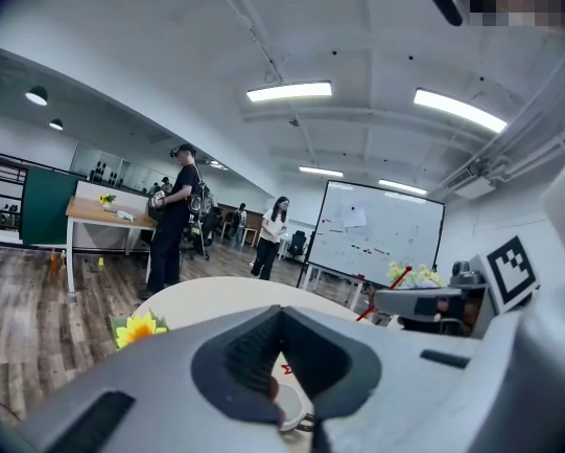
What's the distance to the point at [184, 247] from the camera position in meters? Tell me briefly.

I'd estimate 3.02 meters.

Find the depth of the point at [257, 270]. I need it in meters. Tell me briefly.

2.70 meters, roughly.

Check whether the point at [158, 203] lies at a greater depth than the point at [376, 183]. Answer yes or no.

No.

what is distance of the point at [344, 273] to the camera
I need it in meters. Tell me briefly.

Depth: 1.37 meters.

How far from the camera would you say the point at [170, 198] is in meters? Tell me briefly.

The point at [170, 198] sits about 1.32 meters away.

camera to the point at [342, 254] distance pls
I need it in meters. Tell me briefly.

The camera is 1.40 meters from the point at [342, 254].

